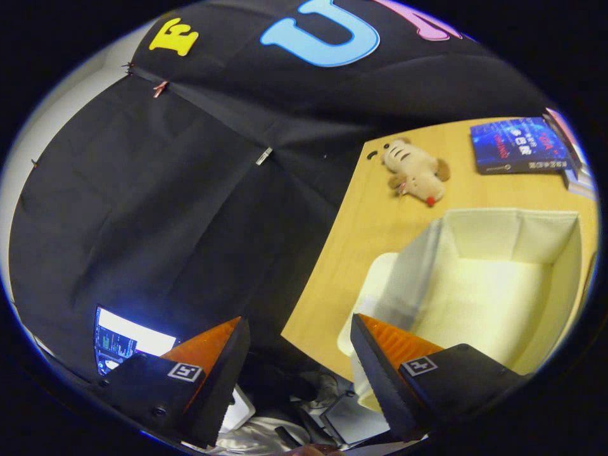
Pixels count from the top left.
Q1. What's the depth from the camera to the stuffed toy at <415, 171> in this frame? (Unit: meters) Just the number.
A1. 0.411

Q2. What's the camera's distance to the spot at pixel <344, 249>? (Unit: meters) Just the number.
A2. 0.555

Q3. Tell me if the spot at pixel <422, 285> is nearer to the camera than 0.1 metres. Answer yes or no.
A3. no

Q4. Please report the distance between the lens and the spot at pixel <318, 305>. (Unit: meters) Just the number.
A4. 0.490

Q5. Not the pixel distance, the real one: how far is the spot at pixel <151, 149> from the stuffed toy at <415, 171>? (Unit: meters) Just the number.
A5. 1.001

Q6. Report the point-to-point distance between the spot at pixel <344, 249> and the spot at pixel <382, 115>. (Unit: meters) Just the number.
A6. 0.584

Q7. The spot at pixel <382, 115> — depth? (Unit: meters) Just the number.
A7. 0.630

